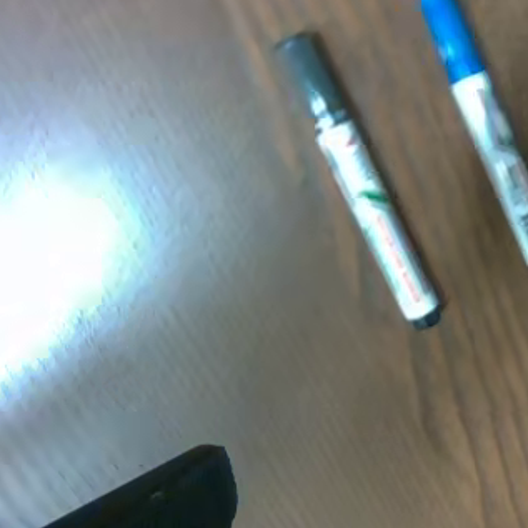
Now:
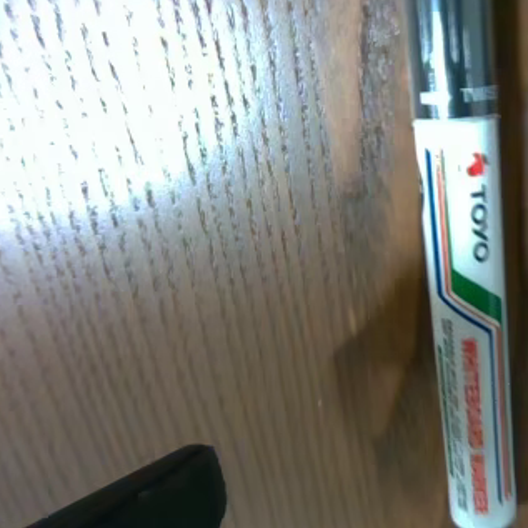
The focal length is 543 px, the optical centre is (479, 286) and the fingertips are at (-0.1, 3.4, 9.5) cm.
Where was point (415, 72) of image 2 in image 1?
[311, 116]
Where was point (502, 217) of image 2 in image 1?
[371, 160]
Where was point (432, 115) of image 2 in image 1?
[322, 131]
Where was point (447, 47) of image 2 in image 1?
[320, 101]
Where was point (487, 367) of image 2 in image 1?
[391, 226]
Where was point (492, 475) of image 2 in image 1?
[415, 280]
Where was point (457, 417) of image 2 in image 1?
[386, 258]
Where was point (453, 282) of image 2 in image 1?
[359, 195]
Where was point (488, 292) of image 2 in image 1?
[376, 193]
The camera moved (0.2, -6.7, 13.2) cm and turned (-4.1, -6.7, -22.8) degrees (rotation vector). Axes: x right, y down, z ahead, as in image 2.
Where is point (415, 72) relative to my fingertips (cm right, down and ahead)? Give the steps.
Same point in image 1: (311, 116)
Lens distortion: small
Corrected for the turn = (311, 116) rotated by (4.1, 6.7, 22.8) degrees = (459, 37)
Shift in x = 459 - 415 = 44 px
Pixels from centre = 459 - 479 = -20 px
Depth = (focal length · move right - pixels from centre · move ahead) / shift = (543 · 0.2 - (-20) · 13.2) / 44 = (108.6 - (-264)) / 44 = 372.6 / 44 = 8.5 cm
Right of the camera = (x - centre x) · depth / focal length = (415 - 479) · 8.5 / 543 = -1.0 cm
Down from the camera = (y - centre y) · depth / focal length = (72 - 286) · 8.5 / 543 = -3.3 cm
Offset = (right, down, depth) - fingertips = (-1.0, -3.3, 8.5) - (-0.1, 3.4, 9.5) = (-0.9, -6.7, -1.0) cm
Is that point where the fingertips would close? no
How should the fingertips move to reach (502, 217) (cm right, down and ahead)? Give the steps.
Same point in image 1: (371, 160)
Lens distortion: small
Corrected for the turn = (371, 160) rotated by (4.1, 6.7, 22.8) degrees = (498, 101)
Shift in y = 101 - 217 = -116 px
Pixels from centre = 101 - 286 = -185 px
Depth = (focal length · move down - pixels from centre · move ahead) / shift = (543 · (-6.7) - (-185) · 13.2) / (-116) = (-3638.1 - (-2442)) / (-116) = -1196.1 / (-116) = 10.3 cm
Right of the camera = (x - centre x) · depth / focal length = (502 - 479) · 10.3 / 543 = 0.4 cm
Down from the camera = (y - centre y) · depth / focal length = (217 - 286) · 10.3 / 543 = -1.3 cm
Offset = (right, down, depth) - fingertips = (0.4, -1.3, 10.3) - (-0.1, 3.4, 9.5) = (0.5, -4.7, 0.8) cm
Is that point where the fingertips would close? no
